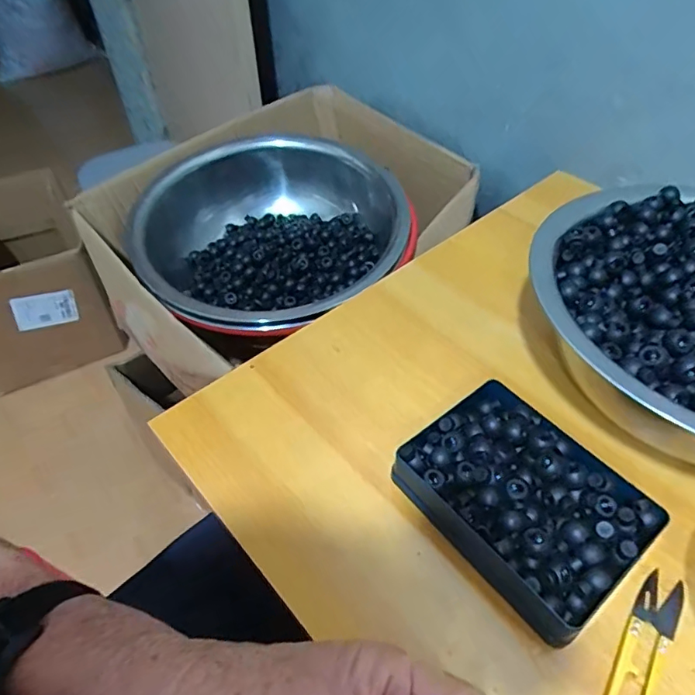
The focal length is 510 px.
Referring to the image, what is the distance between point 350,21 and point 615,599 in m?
1.059

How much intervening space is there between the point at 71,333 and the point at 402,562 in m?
0.909

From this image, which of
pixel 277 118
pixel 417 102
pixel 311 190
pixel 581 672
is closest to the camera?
pixel 581 672

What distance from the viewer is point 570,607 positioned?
297mm

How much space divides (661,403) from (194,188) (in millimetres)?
600

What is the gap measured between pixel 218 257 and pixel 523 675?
0.546 metres

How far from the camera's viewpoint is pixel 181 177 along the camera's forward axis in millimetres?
668

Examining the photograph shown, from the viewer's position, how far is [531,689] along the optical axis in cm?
28.2

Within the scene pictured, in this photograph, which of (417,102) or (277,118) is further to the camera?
(417,102)

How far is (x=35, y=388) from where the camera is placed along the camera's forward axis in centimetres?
102.1

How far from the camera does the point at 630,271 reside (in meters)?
0.403

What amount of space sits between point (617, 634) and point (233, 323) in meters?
0.405

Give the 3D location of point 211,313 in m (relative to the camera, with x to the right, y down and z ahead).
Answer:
(-0.142, -0.035, 0.530)

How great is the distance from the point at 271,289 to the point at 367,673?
1.496 ft

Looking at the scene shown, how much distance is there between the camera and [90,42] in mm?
1934

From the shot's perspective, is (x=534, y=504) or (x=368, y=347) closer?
(x=534, y=504)

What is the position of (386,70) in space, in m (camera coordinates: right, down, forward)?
(0.083, -0.589, 1.080)

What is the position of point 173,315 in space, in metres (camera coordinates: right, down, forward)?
(-0.183, -0.034, 0.534)

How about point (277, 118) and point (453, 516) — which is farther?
point (277, 118)

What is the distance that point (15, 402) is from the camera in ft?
3.312

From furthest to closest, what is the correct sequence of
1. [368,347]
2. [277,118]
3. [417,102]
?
1. [417,102]
2. [277,118]
3. [368,347]

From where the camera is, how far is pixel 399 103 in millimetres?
1133

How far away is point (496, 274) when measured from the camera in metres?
0.522
